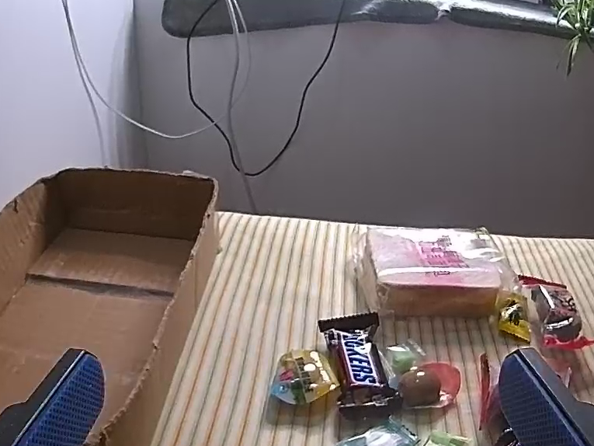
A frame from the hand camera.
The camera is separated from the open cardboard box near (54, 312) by 32.2 centimeters.
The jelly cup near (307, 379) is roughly 3.8 centimeters across.
